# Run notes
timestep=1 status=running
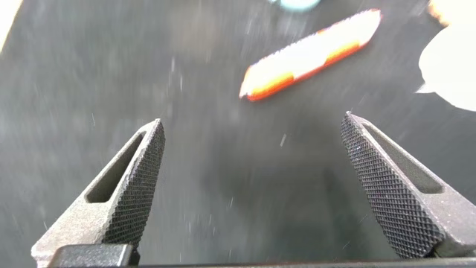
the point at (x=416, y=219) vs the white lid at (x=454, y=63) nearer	the point at (x=416, y=219)
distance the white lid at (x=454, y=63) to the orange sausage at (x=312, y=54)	15.7 cm
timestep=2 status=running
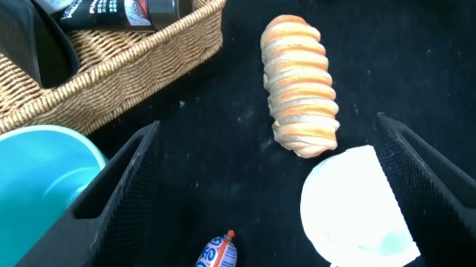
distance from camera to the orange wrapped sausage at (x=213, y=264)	19.9 cm
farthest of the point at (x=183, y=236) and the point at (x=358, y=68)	the point at (x=358, y=68)
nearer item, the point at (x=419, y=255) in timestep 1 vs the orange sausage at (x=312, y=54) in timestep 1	the point at (x=419, y=255) in timestep 1
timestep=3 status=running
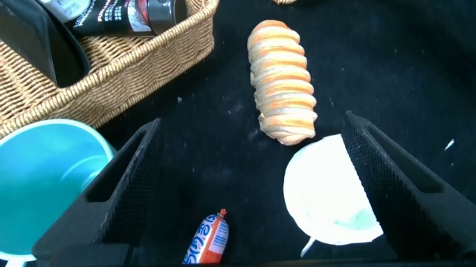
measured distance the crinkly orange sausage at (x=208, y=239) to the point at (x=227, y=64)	19.0 cm
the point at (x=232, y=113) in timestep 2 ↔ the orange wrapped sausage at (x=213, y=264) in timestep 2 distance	13.6 cm
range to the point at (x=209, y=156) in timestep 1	21.3 cm
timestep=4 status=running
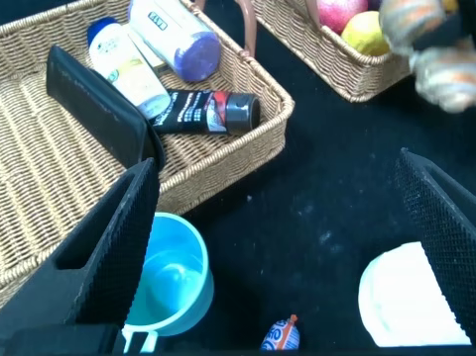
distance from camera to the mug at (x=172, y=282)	30.3 cm
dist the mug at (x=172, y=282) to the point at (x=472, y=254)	26.8 cm
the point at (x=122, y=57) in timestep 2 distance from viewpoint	20.8 cm
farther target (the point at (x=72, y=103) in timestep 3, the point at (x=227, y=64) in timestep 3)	the point at (x=227, y=64) in timestep 3
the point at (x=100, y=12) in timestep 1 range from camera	30.7 cm
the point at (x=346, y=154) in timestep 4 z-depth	37.0 cm
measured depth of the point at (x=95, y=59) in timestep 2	27.5 cm
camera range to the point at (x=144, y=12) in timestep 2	25.5 cm
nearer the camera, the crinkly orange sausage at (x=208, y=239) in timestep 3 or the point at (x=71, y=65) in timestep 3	the crinkly orange sausage at (x=208, y=239) in timestep 3
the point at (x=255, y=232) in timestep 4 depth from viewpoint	32.7 cm
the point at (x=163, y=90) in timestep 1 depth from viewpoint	25.0 cm
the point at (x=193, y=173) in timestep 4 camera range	29.1 cm
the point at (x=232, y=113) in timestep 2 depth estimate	27.2 cm
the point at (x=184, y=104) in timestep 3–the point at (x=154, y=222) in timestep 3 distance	12.3 cm
